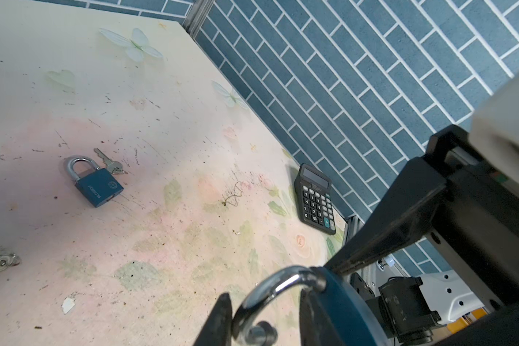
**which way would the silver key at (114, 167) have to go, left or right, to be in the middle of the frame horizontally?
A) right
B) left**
A

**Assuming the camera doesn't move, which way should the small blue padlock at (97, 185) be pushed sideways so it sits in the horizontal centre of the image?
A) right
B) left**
A

